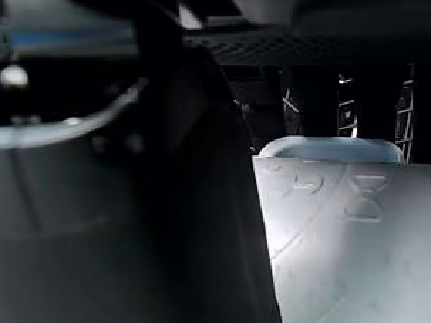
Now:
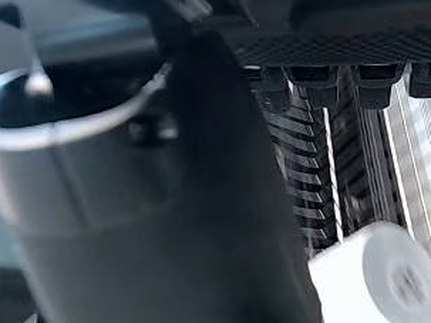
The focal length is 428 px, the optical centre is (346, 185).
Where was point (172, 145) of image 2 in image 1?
on the gripper
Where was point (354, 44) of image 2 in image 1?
on the gripper
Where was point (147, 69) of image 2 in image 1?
on the gripper
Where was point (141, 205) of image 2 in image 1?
on the gripper
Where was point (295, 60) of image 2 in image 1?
on the gripper
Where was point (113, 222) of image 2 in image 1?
on the gripper
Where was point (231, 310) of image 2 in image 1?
on the gripper
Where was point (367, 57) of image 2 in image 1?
on the gripper
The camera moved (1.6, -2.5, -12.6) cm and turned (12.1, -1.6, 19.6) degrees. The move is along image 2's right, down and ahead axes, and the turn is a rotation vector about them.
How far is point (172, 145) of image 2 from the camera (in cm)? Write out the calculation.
In image 1: it moves with the camera, so can't triangulate
Depth by eye ≈ 4.5 cm
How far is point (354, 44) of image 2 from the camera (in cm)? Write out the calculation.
In image 1: it moves with the camera, so can't triangulate
Depth by eye ≈ 7.8 cm
